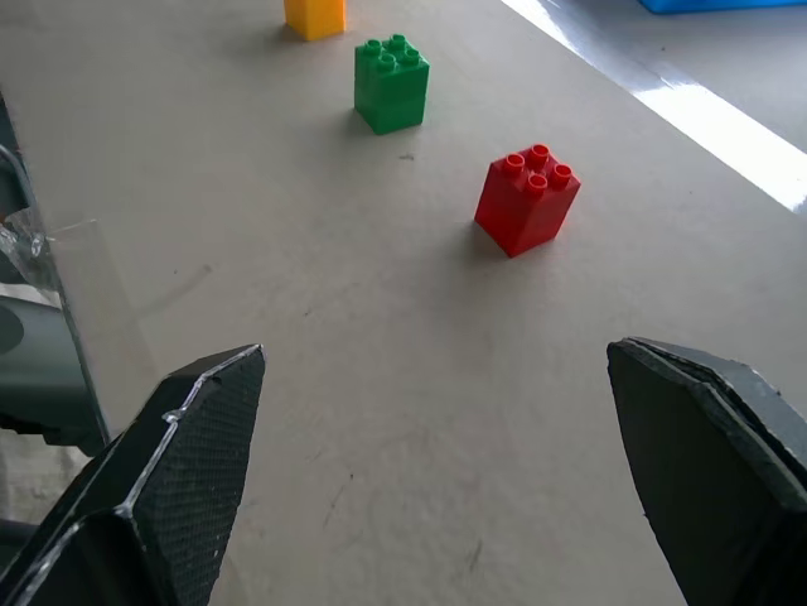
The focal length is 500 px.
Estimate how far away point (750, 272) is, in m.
0.239
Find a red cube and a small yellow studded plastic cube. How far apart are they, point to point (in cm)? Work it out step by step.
Red cube: pixel (531, 190), depth ≈ 21.4 cm
Small yellow studded plastic cube: pixel (315, 19), depth ≈ 33.4 cm
Difference in the image plane ≈ 18.4 cm
Depth difference = 33.4 − 21.4 = 12.0 cm
Distance = √(difference in the image plane² + depth difference²) = √(18.4² + 12.0²) = 22.0 cm
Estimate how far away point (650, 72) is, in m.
0.361
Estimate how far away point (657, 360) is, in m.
0.084
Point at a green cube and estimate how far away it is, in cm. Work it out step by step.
Pixel: (391, 87)
Edge pixels: (392, 37), (392, 130)
Span in pixels = 130 − 37 = 93 px
Actual span ≈ 4.9 cm
Depth = focal length × actual span / span in pixels = 500 × 4.9 / 93 = 26.3 cm
